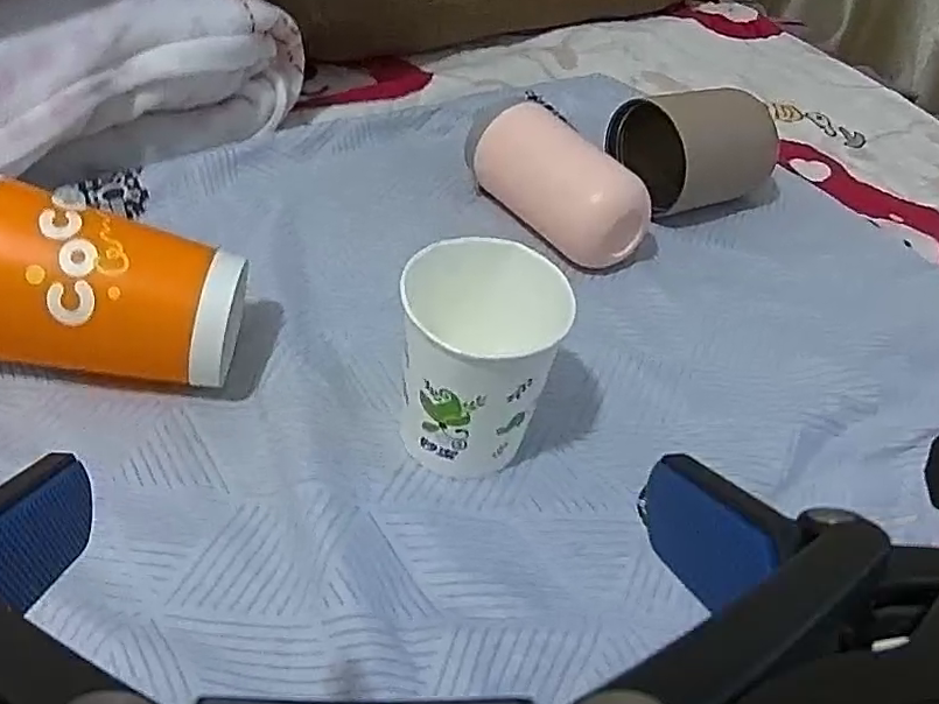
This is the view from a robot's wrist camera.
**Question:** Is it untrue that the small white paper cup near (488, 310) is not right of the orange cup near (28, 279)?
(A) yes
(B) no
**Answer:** A

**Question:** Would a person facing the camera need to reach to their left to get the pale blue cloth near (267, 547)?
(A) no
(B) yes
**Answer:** A

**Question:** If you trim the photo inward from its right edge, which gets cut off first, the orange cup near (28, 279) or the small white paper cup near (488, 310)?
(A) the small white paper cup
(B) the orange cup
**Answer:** A

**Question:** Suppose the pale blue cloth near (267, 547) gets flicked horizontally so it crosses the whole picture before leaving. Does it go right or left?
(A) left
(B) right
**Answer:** B

